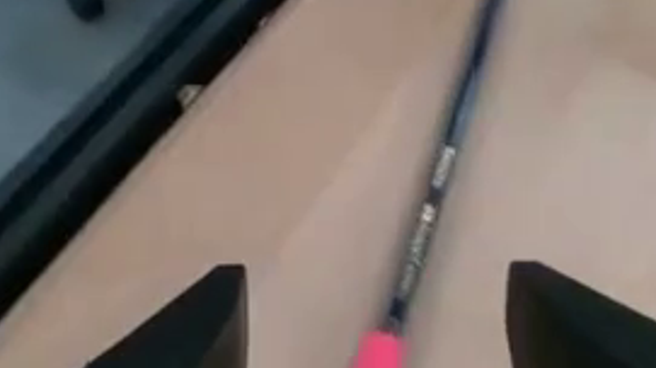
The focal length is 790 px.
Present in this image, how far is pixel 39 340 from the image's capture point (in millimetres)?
195

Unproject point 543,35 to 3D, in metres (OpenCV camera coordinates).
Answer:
(0.070, -0.049, 0.257)

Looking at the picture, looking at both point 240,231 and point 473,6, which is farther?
point 473,6

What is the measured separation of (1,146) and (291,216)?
1.011m

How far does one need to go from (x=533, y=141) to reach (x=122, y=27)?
1.118 metres

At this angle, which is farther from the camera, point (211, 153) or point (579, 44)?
point (579, 44)

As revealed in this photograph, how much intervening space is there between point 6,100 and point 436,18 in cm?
104.6

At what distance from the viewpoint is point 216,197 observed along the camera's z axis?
219 millimetres

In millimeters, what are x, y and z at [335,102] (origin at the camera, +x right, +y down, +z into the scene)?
(2, -25, 239)

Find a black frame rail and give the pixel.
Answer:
[153,124]

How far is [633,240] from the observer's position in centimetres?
21.6

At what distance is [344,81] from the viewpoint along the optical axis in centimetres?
24.3

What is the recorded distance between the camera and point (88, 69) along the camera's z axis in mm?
1201

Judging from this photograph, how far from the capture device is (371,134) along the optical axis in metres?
0.232

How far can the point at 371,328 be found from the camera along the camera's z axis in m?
0.200

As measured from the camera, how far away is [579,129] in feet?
0.776

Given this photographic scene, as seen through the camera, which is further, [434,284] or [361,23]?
[361,23]

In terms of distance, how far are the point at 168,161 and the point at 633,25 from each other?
159 millimetres
